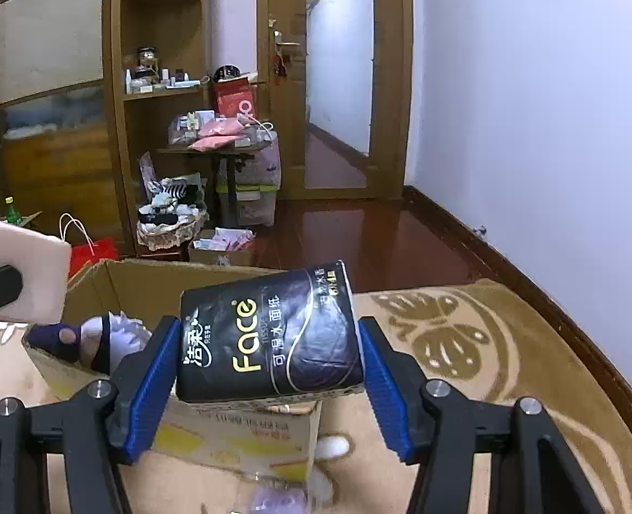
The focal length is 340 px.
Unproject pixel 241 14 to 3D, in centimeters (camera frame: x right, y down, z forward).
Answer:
(-35.3, -127.5, 141.1)

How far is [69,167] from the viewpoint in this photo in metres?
1.14

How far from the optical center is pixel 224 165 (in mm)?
1495

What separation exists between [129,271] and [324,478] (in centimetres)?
27.3

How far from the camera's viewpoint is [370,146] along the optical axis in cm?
195.5

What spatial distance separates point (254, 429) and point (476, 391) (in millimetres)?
243

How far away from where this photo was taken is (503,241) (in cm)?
132.5

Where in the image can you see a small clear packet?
(285, 502)

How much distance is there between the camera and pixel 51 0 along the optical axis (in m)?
0.70

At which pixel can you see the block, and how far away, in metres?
[44, 274], 0.138 metres

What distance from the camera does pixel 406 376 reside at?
85 millimetres

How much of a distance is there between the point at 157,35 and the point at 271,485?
1572 millimetres

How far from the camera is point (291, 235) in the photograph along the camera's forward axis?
165.0 centimetres

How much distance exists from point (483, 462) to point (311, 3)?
204.0 centimetres

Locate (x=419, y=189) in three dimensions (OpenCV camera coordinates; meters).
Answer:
(0.658, -0.412, 2.030)

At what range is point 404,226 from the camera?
1.86 metres

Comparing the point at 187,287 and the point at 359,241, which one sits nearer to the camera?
the point at 187,287

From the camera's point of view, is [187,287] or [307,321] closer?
[307,321]
